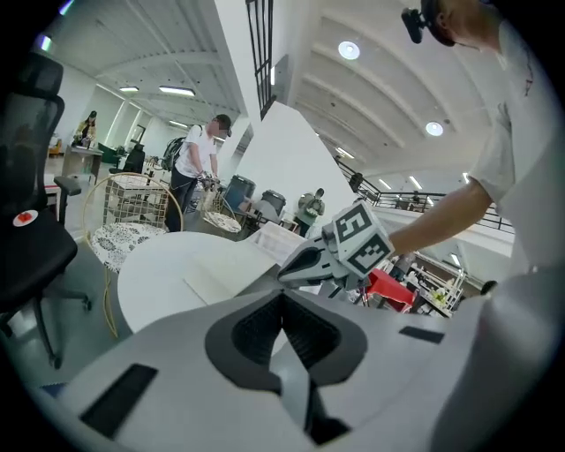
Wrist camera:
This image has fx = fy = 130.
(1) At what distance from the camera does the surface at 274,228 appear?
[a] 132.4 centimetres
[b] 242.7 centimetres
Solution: [a]
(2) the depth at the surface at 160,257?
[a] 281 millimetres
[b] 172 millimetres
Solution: [a]
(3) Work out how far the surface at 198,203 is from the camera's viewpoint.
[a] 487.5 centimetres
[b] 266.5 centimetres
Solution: [b]
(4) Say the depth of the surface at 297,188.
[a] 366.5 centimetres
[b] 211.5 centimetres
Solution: [a]
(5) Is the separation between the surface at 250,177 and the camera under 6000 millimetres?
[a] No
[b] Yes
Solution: [b]
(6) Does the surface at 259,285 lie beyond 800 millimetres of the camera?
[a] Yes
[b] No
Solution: [b]
